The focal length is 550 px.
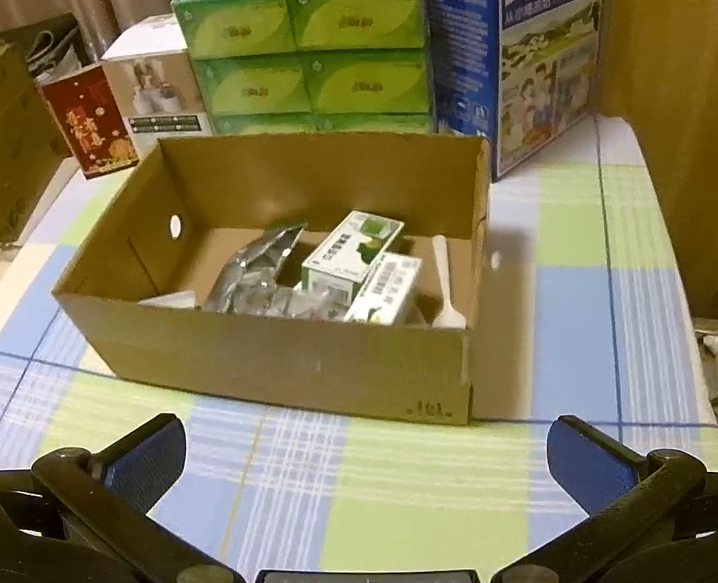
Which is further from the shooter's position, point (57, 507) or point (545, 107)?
point (545, 107)

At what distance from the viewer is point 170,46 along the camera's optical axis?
0.573 metres

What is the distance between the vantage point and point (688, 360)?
429mm

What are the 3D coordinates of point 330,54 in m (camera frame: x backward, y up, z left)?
(-0.543, 0.248, 0.031)

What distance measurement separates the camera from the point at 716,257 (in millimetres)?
830

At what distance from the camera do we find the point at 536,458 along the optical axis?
0.401 meters

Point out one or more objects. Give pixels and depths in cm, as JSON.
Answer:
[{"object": "open cardboard box", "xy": [296, 360], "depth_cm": 39.3}, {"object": "blue milk carton case", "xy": [516, 39], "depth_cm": 49.8}, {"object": "silver foil pouch", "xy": [256, 270], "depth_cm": 49.7}, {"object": "white spoon", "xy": [447, 284], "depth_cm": 52.3}]

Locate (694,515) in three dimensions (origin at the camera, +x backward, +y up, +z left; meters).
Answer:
(-0.073, -0.037, -0.055)

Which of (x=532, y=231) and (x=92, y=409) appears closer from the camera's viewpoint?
(x=92, y=409)

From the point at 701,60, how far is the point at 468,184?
41.2 cm

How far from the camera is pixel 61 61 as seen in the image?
136.6 centimetres

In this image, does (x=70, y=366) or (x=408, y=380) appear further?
(x=70, y=366)

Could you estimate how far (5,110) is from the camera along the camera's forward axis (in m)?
1.160

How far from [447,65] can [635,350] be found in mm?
345

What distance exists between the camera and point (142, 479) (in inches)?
3.92

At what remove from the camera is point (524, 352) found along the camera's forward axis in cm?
46.5

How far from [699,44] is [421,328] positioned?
57.4 centimetres

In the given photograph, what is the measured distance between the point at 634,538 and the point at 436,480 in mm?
359
